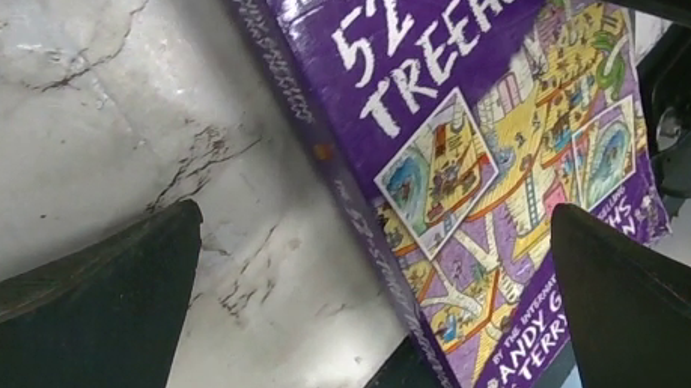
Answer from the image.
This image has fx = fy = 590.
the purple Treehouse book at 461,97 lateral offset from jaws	right by 2.5 centimeters
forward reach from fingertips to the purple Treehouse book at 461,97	4.2 centimeters
